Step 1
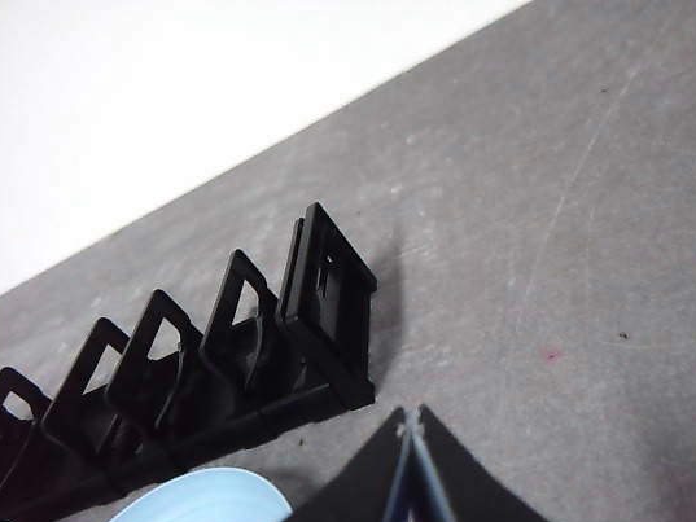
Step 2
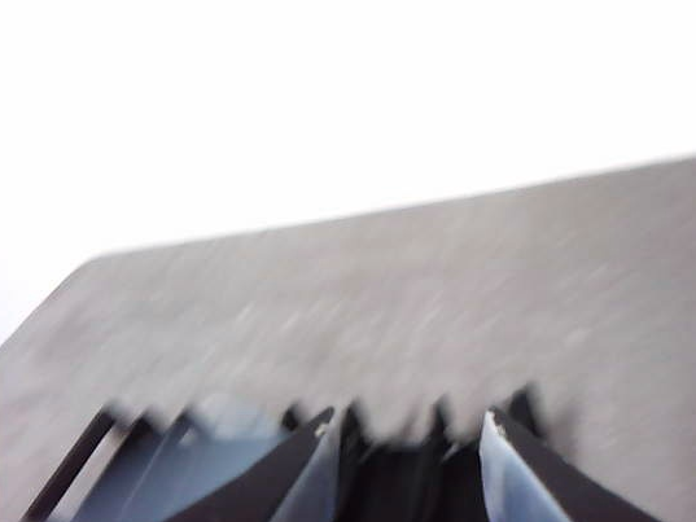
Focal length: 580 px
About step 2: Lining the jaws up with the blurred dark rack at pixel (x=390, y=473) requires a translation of 16 millimeters left and 222 millimeters down.
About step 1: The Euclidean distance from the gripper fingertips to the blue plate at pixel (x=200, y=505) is 262 millimeters.
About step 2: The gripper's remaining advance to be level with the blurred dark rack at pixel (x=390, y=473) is 276 millimeters.
